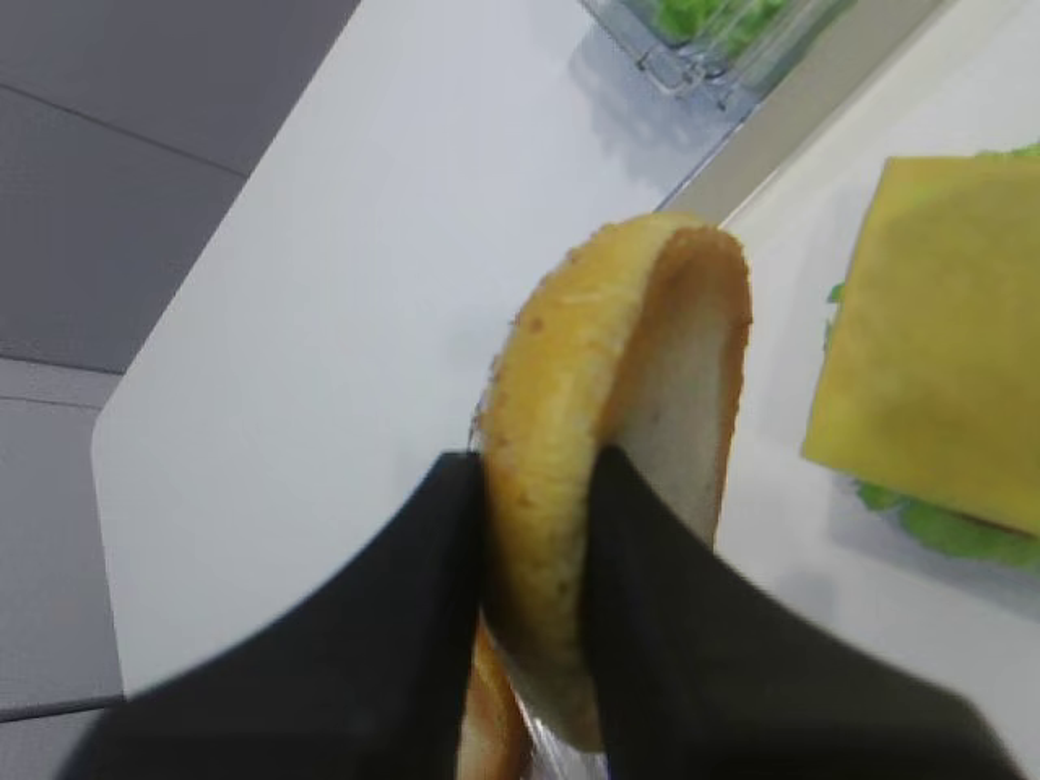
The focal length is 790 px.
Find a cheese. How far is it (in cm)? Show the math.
Pixel: (935, 342)
Endpoints: (921, 160), (921, 498)
Size in the image = 498 − 160 = 338 px
Physical size ≈ 9.0 cm
Depth = focal length × physical size / size in the image = 790 × 9.0 / 338 = 21.0 cm
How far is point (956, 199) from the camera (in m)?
0.209
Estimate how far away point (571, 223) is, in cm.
37.5
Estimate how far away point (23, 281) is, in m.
0.853
